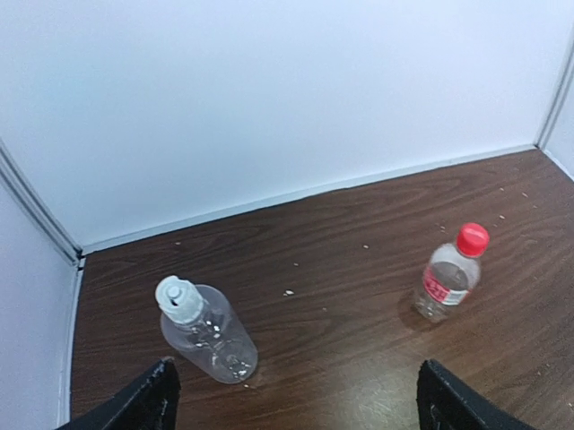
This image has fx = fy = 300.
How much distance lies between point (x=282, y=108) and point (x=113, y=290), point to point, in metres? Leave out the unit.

0.40

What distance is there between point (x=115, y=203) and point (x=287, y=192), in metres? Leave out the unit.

0.31

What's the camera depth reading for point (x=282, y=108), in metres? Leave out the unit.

0.43

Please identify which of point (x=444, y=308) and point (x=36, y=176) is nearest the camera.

point (x=444, y=308)

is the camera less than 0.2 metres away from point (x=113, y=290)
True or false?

false

